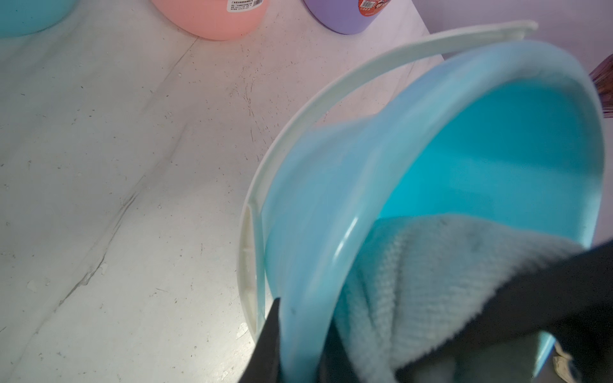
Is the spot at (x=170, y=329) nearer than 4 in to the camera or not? No.
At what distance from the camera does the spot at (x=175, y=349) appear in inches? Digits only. 9.4
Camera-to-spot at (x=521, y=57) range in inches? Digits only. 2.6
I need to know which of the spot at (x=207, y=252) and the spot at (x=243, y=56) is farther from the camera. spot at (x=243, y=56)
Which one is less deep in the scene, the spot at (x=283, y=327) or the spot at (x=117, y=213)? spot at (x=283, y=327)
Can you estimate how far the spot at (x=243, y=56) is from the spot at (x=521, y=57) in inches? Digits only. 13.5
